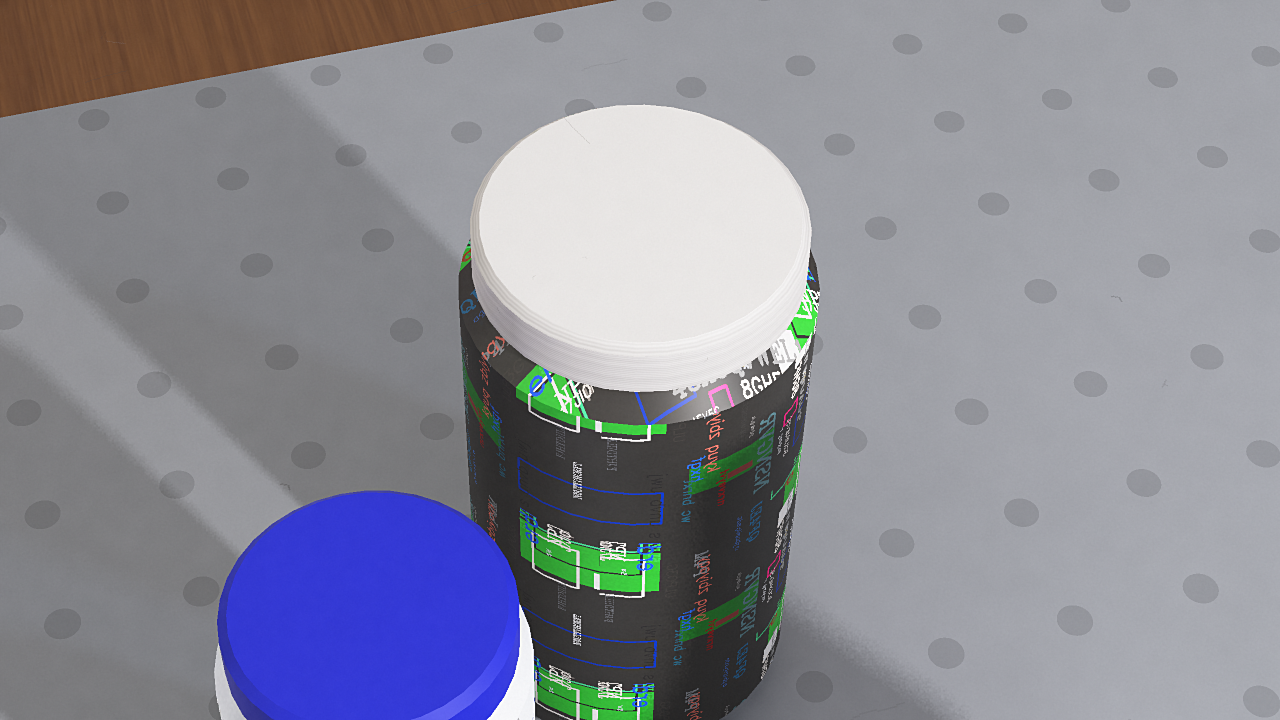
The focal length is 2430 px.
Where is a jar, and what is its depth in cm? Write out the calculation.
Location: (640, 403)
Edges: (465, 412), (805, 412)
Apparent size = 805 − 465 = 340 px
Real size ≈ 7.4 cm
Distance from the camera = focal length × real size / apparent size = 2430 × 7.4 / 340 = 52.9 cm
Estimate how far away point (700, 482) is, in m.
0.511
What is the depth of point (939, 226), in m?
0.707
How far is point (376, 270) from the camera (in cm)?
69.2
